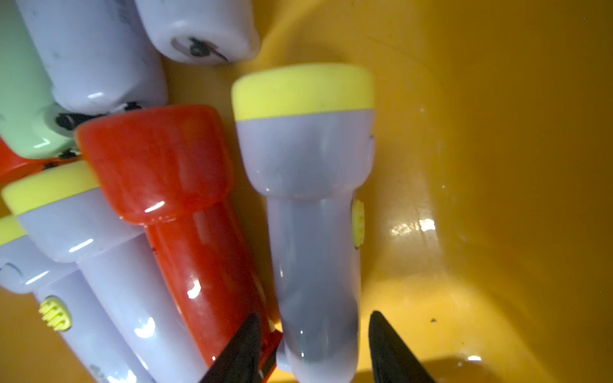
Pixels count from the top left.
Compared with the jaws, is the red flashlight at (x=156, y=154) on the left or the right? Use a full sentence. Relative to the end effector, the red flashlight at (x=156, y=154) falls on the left.
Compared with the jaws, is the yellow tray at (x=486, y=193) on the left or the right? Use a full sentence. Relative to the end effector, the yellow tray at (x=486, y=193) falls on the right.
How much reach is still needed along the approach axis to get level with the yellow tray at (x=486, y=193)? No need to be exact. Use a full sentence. The along-axis distance from the fingertips to the yellow tray at (x=486, y=193) works out to 2 cm.
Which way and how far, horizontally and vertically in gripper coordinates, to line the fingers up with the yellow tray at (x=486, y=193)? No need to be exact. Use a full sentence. To line the gripper up with the yellow tray at (x=486, y=193) in its own frame, it should move 7 cm to the right and 5 cm up.
